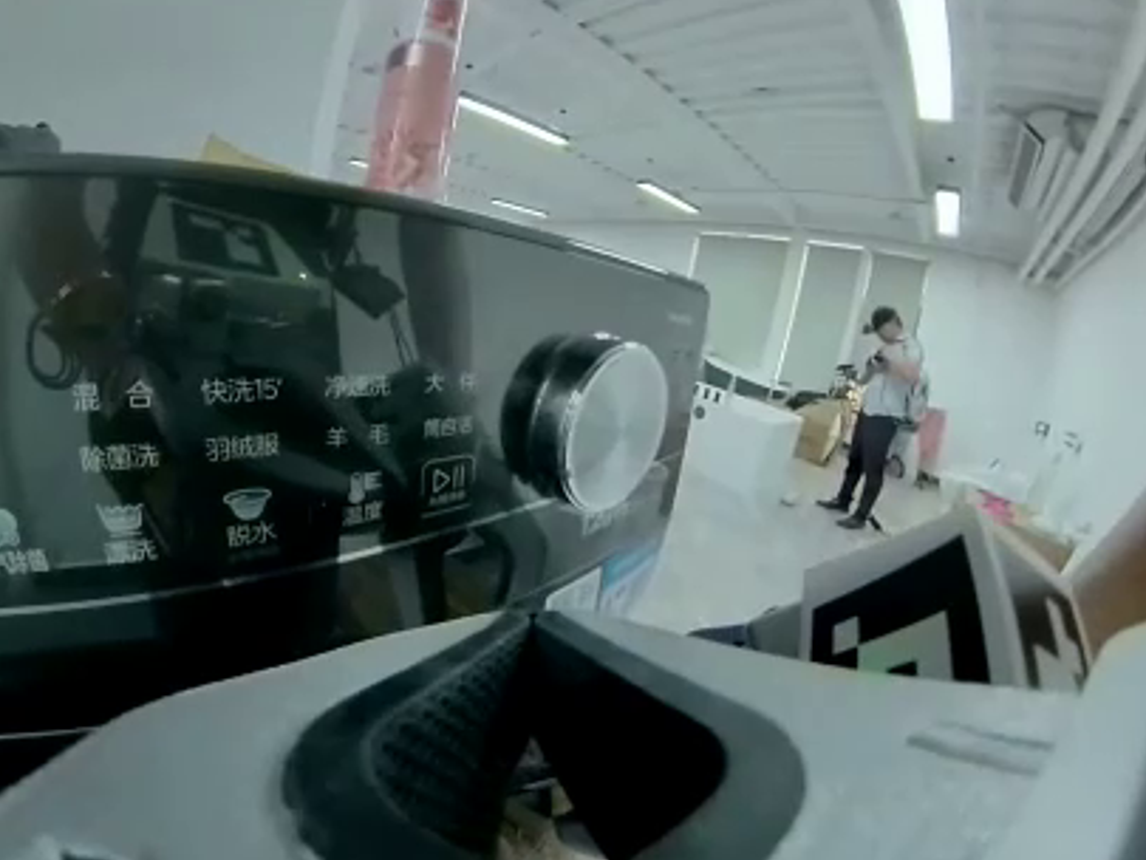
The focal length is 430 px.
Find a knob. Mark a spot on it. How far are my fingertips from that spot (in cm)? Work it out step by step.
Where the fingertips would meet: at (558, 597), depth ≈ 11.0 cm
Knob: at (589, 400), depth ≈ 13.4 cm
Ahead = object depth - fingertip depth = 13.4 - 11.0 = 2.4 cm
Right of the fingertips ≈ 1.1 cm
Down from the fingertips ≈ -5.4 cm
Total distance = √(ahead² + right² + down²) = √(2.4² + 1.1² + (-5.4)²) = 6.0 cm
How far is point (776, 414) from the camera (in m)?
2.99
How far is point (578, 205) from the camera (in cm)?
544.9
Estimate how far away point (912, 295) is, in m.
3.86
